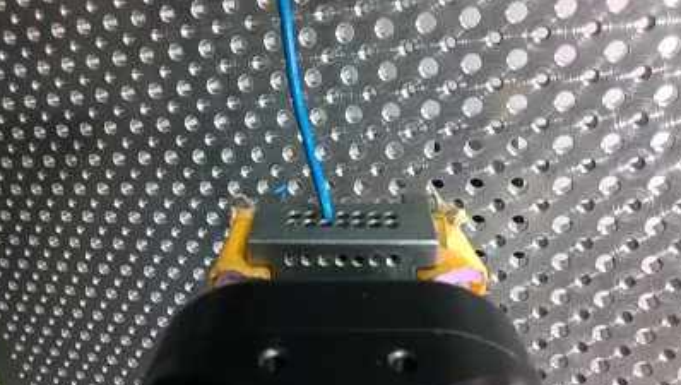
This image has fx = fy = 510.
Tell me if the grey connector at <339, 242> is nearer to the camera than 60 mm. no
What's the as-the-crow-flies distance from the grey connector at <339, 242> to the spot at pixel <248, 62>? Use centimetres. ~19.0 cm
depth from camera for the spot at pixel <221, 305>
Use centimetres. ~8.5 cm
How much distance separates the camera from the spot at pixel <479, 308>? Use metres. ~0.085 m
